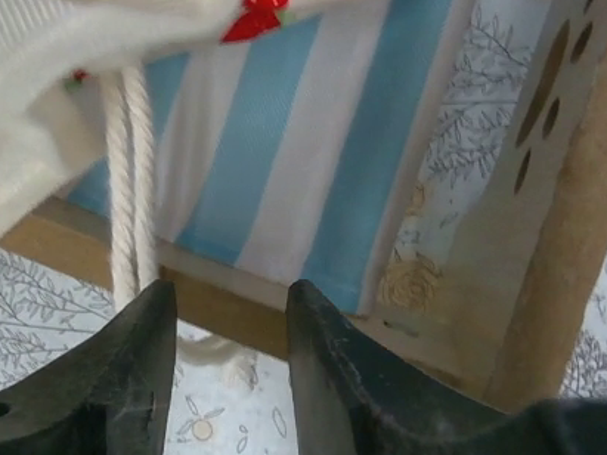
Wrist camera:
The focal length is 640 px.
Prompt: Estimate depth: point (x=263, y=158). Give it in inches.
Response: ~7.5 in

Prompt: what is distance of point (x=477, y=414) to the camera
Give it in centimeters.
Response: ~7.5 cm

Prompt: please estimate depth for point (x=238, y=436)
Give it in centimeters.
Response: ~27.9 cm

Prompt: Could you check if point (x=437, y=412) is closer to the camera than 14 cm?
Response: yep

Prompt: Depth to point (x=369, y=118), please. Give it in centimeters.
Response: ~18.2 cm

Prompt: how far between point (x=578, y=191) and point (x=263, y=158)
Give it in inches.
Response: ~3.6 in

